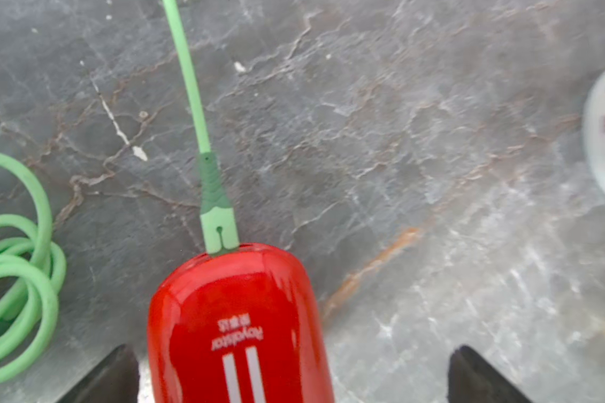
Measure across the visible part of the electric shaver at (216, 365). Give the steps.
Physical size ≈ 5.3 cm
Edges: (152, 374), (325, 351)
Size in pixels = √((325 - 152)² + (374 - 351)²) = 175 px
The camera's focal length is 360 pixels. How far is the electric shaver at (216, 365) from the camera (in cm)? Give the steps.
Depth = focal length · physical size / size in pixels = 360 · 5.3 / 175 = 10.9 cm
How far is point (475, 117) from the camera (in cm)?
16.6
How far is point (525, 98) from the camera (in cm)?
17.3
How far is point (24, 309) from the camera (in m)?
0.105
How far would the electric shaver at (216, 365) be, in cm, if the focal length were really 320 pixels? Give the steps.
Depth = focal length · physical size / size in pixels = 320 · 5.3 / 175 = 9.7 cm
